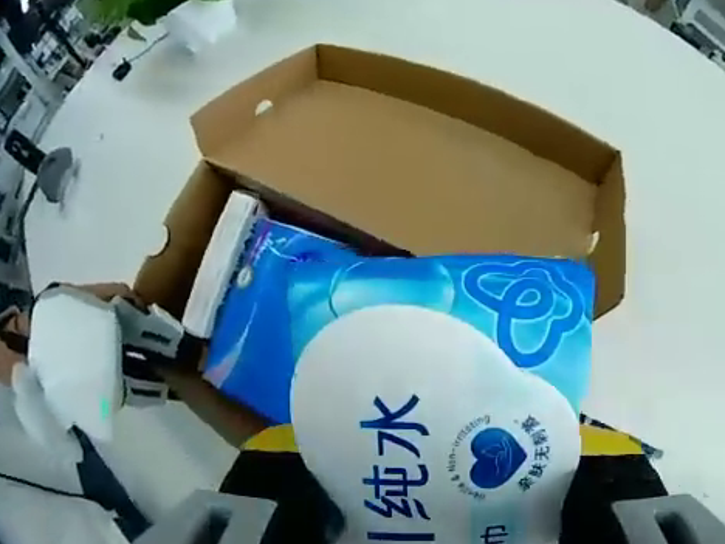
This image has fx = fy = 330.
As far as I can tell, pixel x=443, y=282 is 7.6cm from the camera.
As far as I can tell, pixel x=278, y=242 is 23.3cm from the camera.
As far as I can tell, pixel x=305, y=72 is 28.3cm from the camera.
As far as I can tell, pixel x=177, y=293 is 26.1cm from the camera.
As far as I can tell, pixel x=336, y=51 is 26.6cm from the camera.
As far as I can tell, pixel x=381, y=50 is 36.3cm from the camera.
Pixel x=381, y=50 lies at a distance from pixel x=177, y=293 of about 37.4cm.
